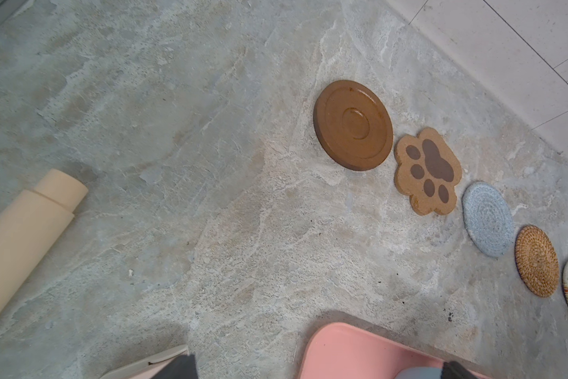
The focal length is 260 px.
Moving sideways at a steady speed, the beige roll would exit the picture quickest by heading which way, right or left?
(1) left (2) right
1
Scanning sideways across the image, starting from which edge, right or left, would the beige roll turn up sooner?
(1) right (2) left
2
If the left and right halves of the photo were swapped, would the patterned coaster seen at column 487, row 217 end up in the right half?
(1) yes (2) no
2
